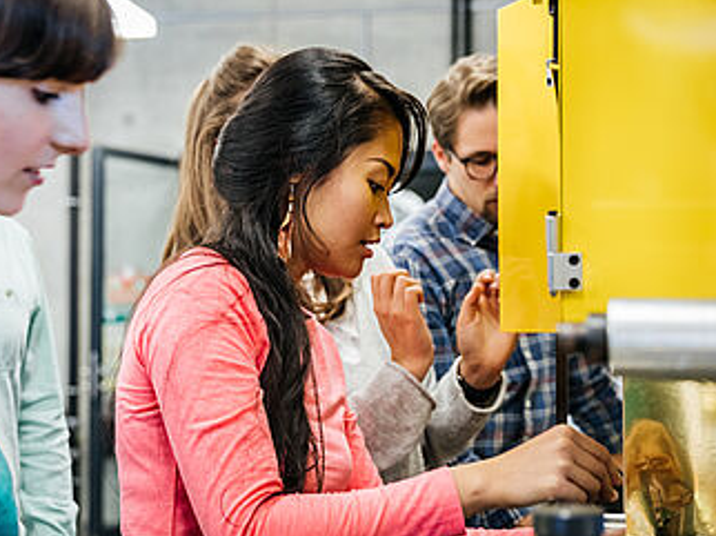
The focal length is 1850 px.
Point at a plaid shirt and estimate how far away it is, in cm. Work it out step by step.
Location: (532, 361)
Edge pixels: (425, 205), (523, 512)
Span in pixels = √((523 - 425)² + (512 - 205)²) = 322 px
Physical span ≈ 46.1 cm
Distance = focal length · physical span / span in pixels = 1850 · 46.1 / 322 = 264.9 cm
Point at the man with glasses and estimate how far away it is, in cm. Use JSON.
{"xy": [534, 359], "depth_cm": 262.5}
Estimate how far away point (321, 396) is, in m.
1.943
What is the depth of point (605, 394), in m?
2.654
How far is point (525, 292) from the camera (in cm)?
195.4
